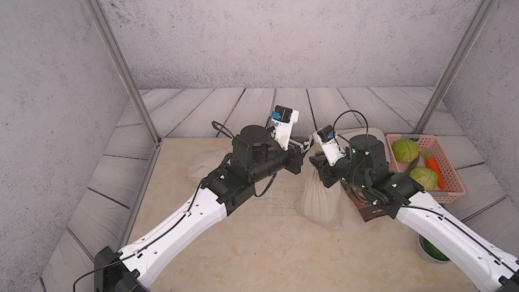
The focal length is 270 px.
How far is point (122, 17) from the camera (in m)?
0.880
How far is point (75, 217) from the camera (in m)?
0.757
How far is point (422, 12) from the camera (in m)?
0.873
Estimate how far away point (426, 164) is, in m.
1.117
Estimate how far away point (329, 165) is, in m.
0.661
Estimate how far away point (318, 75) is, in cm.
103.8
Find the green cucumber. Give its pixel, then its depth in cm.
(413, 163), 111.7 cm
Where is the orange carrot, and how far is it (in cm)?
(431, 163), 110.4 cm
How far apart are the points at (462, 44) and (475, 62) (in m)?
0.077
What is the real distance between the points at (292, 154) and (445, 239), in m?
0.315
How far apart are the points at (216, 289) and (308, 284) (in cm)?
27.8
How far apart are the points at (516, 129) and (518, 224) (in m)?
0.264
